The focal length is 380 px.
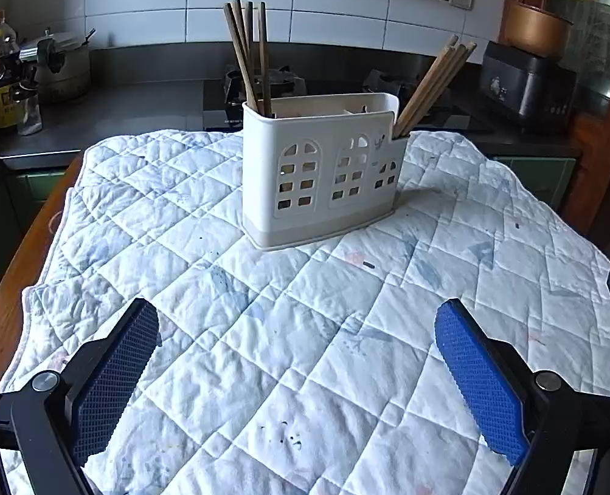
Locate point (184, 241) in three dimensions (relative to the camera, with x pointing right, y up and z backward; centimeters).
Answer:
(-13.2, 0.5, -39.8)

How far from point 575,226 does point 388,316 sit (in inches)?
43.86

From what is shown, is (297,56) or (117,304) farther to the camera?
(297,56)

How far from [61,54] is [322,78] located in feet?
2.680

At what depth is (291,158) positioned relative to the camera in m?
0.344

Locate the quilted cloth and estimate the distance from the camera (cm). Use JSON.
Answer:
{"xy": [293, 355], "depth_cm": 29.7}

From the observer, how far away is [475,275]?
39.5cm

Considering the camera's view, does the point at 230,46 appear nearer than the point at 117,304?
No

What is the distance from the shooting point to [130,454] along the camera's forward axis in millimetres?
208

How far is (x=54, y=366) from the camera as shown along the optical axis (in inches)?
9.80

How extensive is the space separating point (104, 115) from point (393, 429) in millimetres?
861

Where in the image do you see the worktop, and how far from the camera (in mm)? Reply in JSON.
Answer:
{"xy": [7, 294], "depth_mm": 303}

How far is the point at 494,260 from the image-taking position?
419mm

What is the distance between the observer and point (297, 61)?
1094mm

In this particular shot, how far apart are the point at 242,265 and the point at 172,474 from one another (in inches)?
8.65

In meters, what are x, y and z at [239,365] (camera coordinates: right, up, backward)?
(-0.050, -0.094, -0.283)

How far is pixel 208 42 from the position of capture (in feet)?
3.249

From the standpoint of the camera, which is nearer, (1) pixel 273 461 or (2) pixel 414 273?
(1) pixel 273 461

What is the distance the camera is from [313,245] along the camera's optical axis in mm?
414
